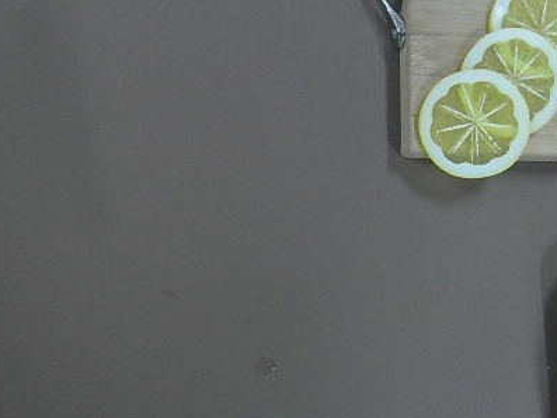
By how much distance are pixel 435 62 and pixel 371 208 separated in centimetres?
8.5

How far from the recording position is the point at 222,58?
1.164 feet

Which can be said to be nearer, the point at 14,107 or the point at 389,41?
the point at 14,107

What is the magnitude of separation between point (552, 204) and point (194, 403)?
0.228 meters

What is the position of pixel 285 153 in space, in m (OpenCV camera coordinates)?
(0.004, -0.030, 0.355)

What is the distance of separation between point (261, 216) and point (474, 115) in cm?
12.5

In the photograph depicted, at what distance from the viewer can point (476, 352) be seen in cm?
35.9

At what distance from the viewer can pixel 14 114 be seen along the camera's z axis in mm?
341

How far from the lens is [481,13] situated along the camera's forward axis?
0.354 metres

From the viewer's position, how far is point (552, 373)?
36.3 centimetres

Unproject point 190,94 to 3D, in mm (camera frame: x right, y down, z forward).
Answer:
(-47, -61, 352)

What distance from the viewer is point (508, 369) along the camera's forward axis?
0.360 meters

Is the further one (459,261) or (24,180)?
(459,261)

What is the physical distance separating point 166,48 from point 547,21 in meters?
0.207

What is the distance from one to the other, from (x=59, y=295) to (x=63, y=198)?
1.96 inches

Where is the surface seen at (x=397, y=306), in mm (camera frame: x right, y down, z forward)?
(66, 54, 356)

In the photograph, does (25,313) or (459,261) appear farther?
(459,261)

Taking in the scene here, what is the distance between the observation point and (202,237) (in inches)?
13.68

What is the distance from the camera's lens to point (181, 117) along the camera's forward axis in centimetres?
35.0

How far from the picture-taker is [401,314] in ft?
1.169

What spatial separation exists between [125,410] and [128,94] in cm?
16.5
